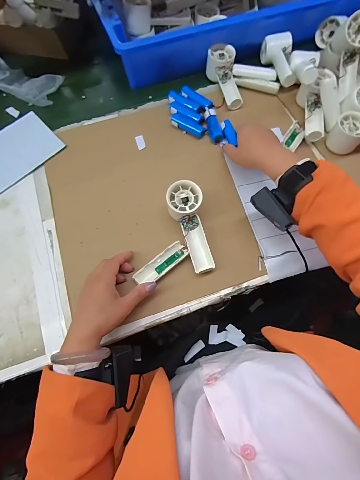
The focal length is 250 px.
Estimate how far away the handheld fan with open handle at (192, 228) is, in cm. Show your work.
Opposite edges: (194, 183), (137, 284)
Physical size ≈ 19.1 cm
Size in pixels = √((194 - 137)² + (284 - 183)²) = 116 px
Depth = focal length × physical size / size in pixels = 250 × 19.1 / 116 = 41.2 cm
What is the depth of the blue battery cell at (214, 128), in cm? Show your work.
Opposite edges: (208, 108), (218, 144)
Physical size ≈ 7.4 cm
Size in pixels = √((218 - 208)² + (144 - 108)²) = 37 px
Depth = focal length × physical size / size in pixels = 250 × 7.4 / 37 = 50.0 cm
